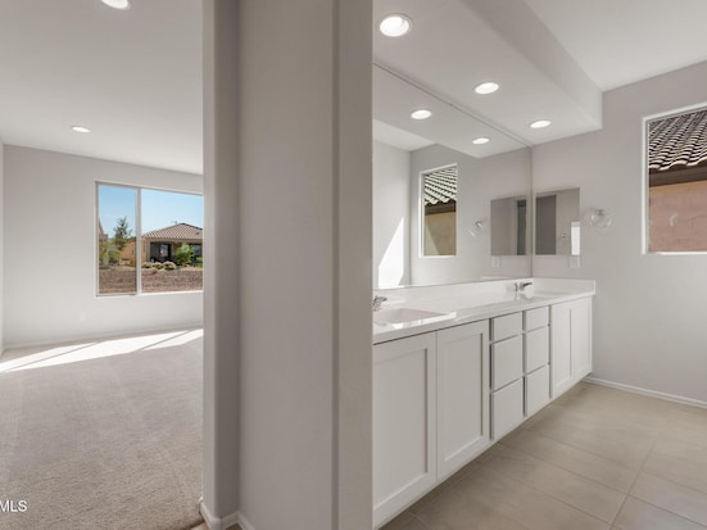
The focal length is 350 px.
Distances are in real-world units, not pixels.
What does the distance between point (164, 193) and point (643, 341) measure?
6740 millimetres

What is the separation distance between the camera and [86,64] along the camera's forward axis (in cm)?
274

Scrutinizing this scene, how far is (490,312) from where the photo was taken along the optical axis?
2011 millimetres

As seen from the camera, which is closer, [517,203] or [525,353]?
[525,353]

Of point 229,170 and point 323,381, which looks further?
point 229,170

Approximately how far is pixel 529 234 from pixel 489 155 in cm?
100

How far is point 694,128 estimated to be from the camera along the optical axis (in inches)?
119

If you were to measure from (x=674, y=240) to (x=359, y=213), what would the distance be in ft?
11.0

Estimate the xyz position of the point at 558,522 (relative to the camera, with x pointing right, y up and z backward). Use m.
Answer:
(0.93, -1.17, -1.62)

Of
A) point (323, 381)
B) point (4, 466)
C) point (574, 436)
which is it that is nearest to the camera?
point (323, 381)

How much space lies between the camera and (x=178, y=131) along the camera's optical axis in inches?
164

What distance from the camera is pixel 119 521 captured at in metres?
1.60

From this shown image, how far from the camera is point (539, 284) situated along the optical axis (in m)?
3.75

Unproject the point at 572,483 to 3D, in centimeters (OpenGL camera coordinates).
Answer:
(118, -117, -191)

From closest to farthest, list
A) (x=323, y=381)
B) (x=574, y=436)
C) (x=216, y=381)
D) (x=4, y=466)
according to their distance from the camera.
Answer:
(x=323, y=381)
(x=216, y=381)
(x=4, y=466)
(x=574, y=436)

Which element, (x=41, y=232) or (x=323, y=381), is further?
(x=41, y=232)

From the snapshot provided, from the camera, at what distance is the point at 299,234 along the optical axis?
1.22 m

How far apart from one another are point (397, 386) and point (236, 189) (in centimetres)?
112

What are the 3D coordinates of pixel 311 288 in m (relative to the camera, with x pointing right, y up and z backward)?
(-0.14, -0.08, -1.17)

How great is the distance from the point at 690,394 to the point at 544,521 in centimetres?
235

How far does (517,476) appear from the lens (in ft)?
6.43

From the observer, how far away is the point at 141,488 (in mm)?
1829

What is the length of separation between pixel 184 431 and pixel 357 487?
1809 millimetres
